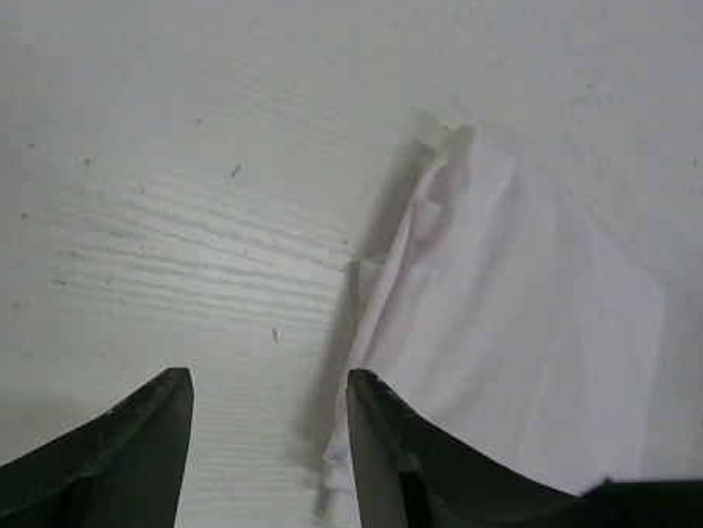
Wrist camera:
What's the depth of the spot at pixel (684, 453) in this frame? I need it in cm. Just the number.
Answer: 38.0
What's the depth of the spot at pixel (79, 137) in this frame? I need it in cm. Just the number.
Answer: 20.5
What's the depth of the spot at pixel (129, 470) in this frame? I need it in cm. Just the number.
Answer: 9.3
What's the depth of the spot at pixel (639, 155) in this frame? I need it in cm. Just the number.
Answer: 37.7
